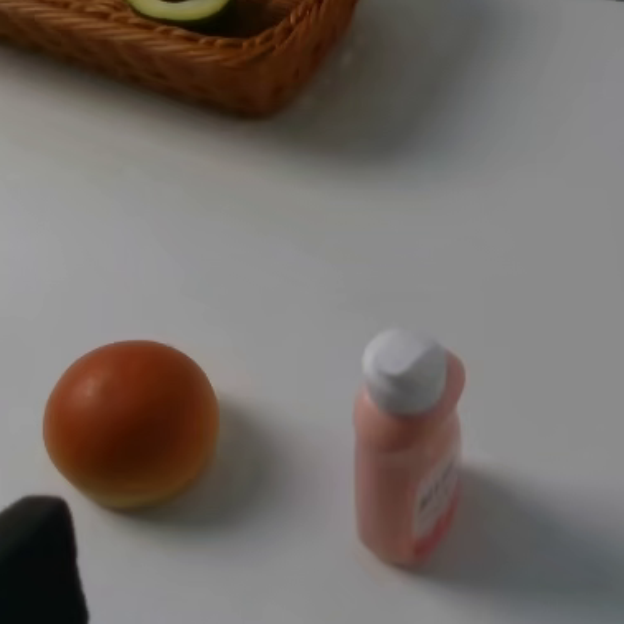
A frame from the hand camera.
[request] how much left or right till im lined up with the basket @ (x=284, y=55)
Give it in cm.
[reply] left by 7.8 cm
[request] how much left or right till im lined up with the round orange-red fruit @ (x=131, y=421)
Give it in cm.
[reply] left by 11.4 cm
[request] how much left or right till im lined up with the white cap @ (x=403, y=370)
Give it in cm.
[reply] left by 1.1 cm
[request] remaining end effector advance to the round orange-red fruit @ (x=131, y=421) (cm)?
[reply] 22.4 cm
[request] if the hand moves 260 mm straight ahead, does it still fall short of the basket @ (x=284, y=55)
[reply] yep
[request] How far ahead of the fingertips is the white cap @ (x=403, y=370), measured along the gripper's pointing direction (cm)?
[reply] 17.6 cm
